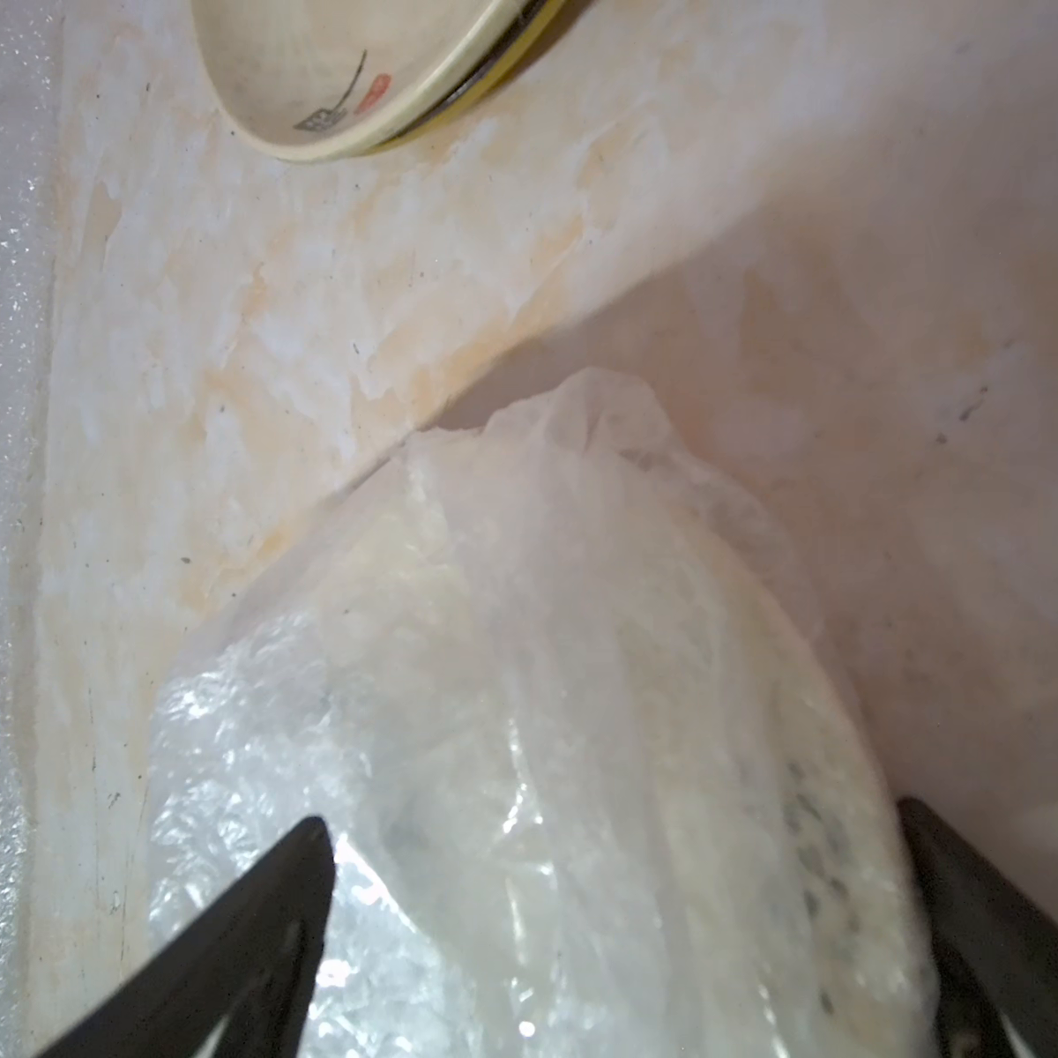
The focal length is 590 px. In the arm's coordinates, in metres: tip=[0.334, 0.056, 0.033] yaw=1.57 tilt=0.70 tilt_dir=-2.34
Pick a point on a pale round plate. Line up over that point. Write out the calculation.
Pale round plate: at (331, 75)
Going straight down, the gripper lands at: (666, 791)
Gap right in the picture ≈ -0.079 m
Gap up in the picture ≈ 0.149 m
Picture right, in the arm's axes = (cos(yaw), sin(yaw)) = (cos(1.57), sin(1.57)) = (0.001, 1.000)
Picture up, in the arm's axes = (-sin(yaw), cos(yaw)) = (-1.000, 0.001)
Move = gap right × picture right + gap up × picture up = -0.079 × (0.001, 1.000) + 0.149 × (-1.000, 0.001) = (-0.149, -0.079) m
Goal = tip + move = (0.334, 0.056) + (-0.149, -0.079) = (0.185, -0.023) m
Distance to move = √((-0.149)² + (-0.079)²) = 0.169 m
Lined up before moving (within 0.02 m)? 0.169 ≥ 0.02, so no
